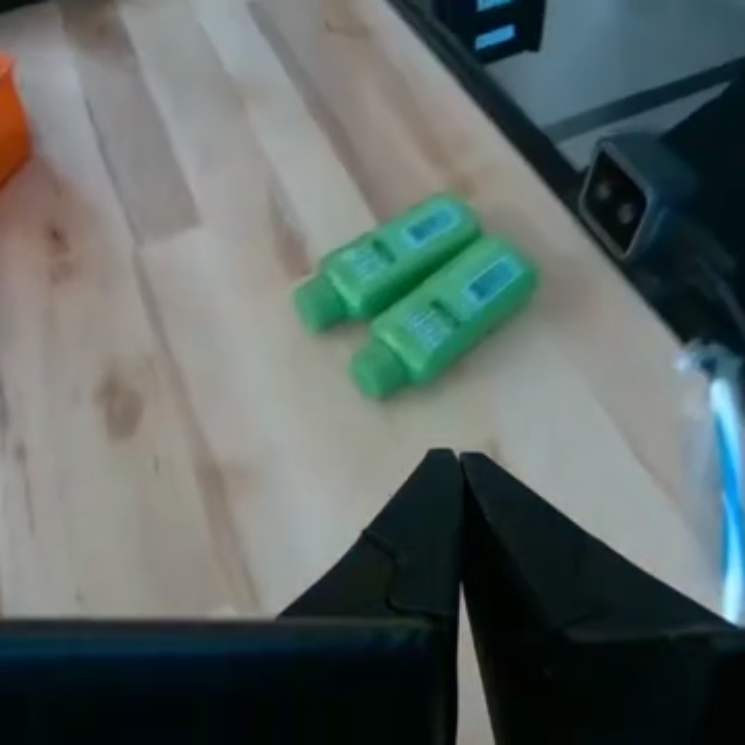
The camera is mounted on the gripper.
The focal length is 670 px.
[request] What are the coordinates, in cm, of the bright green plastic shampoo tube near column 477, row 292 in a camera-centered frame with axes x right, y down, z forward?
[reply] (3.8, -4.0, 31.2)
